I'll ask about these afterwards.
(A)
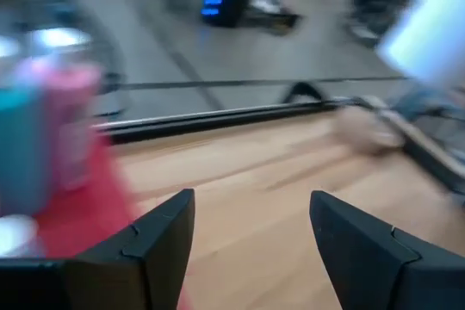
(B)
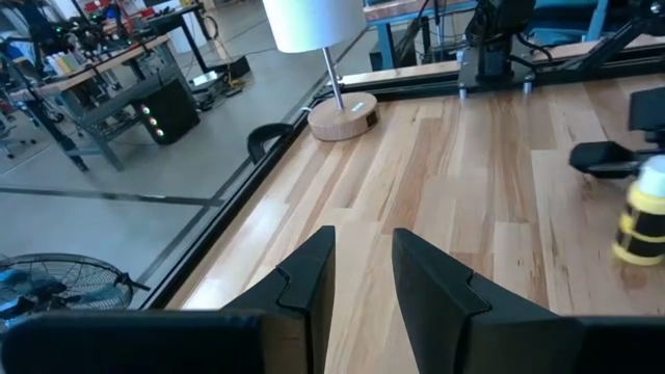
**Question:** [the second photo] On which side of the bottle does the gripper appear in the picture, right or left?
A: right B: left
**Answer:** B: left

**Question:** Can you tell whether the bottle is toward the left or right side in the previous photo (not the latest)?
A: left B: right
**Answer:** A: left

